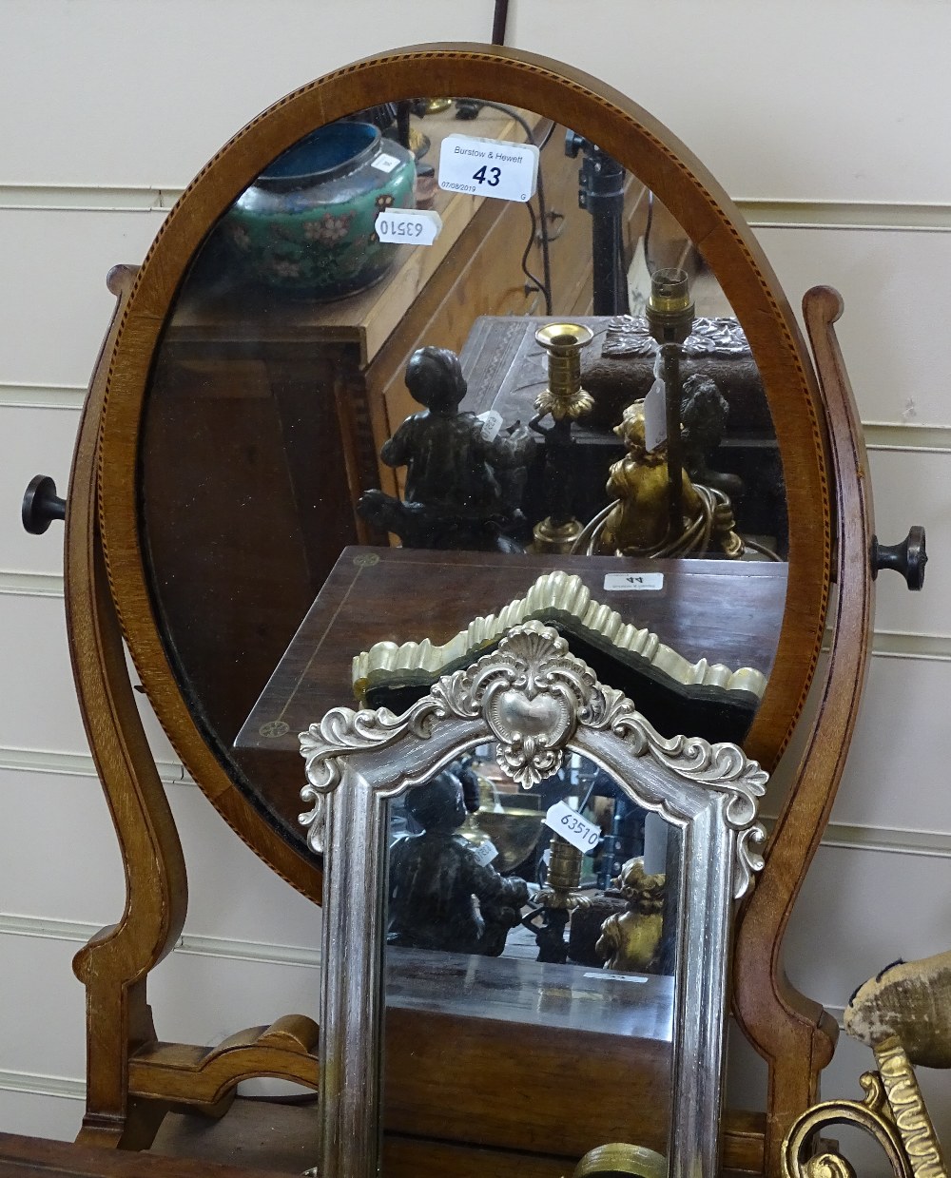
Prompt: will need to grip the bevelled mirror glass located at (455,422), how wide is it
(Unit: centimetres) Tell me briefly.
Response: Something like 40.0 cm.

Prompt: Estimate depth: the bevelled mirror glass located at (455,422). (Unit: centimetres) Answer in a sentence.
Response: It's 114.9 cm away.

